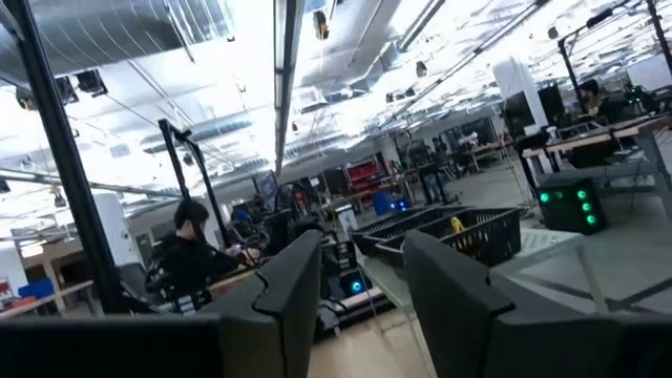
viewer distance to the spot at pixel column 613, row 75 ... 322.7 centimeters.
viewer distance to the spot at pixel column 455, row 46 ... 516.3 centimeters.
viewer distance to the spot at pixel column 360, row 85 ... 531.7 centimeters.
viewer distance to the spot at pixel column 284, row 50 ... 334.1 centimeters.
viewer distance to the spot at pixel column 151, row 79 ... 370.5 centimeters.
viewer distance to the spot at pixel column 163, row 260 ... 203.7 centimeters.
